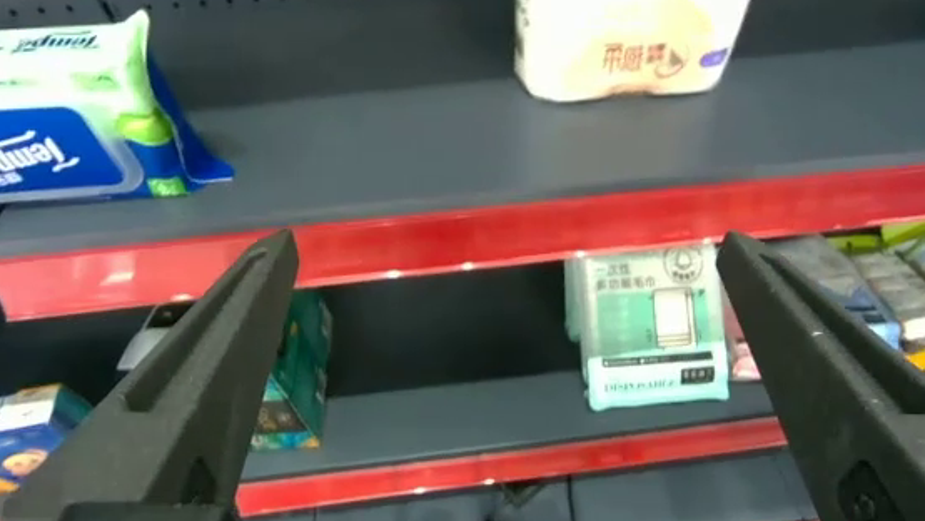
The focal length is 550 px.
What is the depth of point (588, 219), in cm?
33.0
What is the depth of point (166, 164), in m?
0.326
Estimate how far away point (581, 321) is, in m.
0.665
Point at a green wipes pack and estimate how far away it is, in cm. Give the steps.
Location: (60, 121)
Edges: (77, 26), (84, 197)
Apparent span = sqrt((84 - 77)^2 + (197 - 26)^2) = 171 px
Actual span ≈ 9.8 cm
Distance from the camera = focal length * actual span / apparent span = 550 * 9.8 / 171 = 31.5 cm
